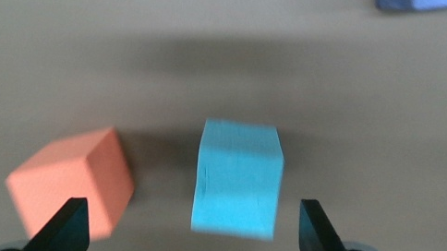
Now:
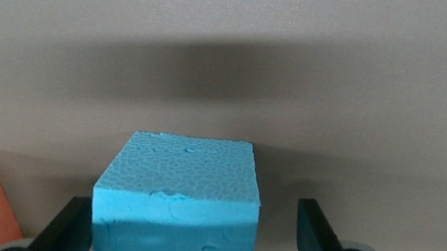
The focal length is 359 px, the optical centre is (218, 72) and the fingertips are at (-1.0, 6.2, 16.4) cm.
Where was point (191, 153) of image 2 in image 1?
[242, 133]
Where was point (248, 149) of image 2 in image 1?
[274, 130]
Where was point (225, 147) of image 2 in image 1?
[261, 128]
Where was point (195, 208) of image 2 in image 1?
[248, 161]
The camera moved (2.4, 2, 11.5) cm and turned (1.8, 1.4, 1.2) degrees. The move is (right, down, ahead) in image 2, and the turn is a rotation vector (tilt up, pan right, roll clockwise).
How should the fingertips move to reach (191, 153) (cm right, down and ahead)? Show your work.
Same point in image 1: (242, 133)
Lens distortion: small
Without the rotation = (242, 133) rotated by (-1.8, -1.4, -1.2) degrees = (235, 144)
Disparity in x = 235 - 191 = 44 px
Pixels from centre = 235 - 218 = 17 px
Depth = (focal length × move right - pixels from centre × move ahead) / disparity = (359 × 2.4 - 17 × 11.5) / 44 = (861.6 - 195.5) / 44 = 666.1 / 44 = 15.1 cm
Right of the camera = (x - centre x) × depth / focal length = (191 - 218) × 15.1 / 359 = -1.1 cm
Down from the camera = (y - centre y) × depth / focal length = (153 - 72) × 15.1 / 359 = 3.4 cm
From the fingertips = (right, down, depth) - fingertips = (-1.1, 3.4, 15.1) - (-1.0, 6.2, 16.4) = (-0.1, -2.8, -1.3) cm
Between the fingers? no
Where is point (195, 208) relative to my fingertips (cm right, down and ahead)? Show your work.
Same point in image 1: (248, 161)
Lens distortion: small
Without the rotation = (248, 161) rotated by (-1.8, -1.4, -1.2) degrees = (241, 172)
Disparity in x = 241 - 195 = 46 px
Pixels from centre = 241 - 218 = 23 px
Depth = (focal length × move right - pixels from centre × move ahead) / disparity = (359 × 2.4 - 23 × 11.5) / 46 = (861.6 - 264.5) / 46 = 597.1 / 46 = 13.0 cm
Right of the camera = (x - centre x) × depth / focal length = (195 - 218) × 13.0 / 359 = -0.8 cm
Down from the camera = (y - centre y) × depth / focal length = (208 - 72) × 13.0 / 359 = 4.9 cm
From the fingertips = (right, down, depth) - fingertips = (-0.8, 4.9, 13.0) - (-1.0, 6.2, 16.4) = (0.2, -1.3, -3.4) cm
Between the fingers? maybe
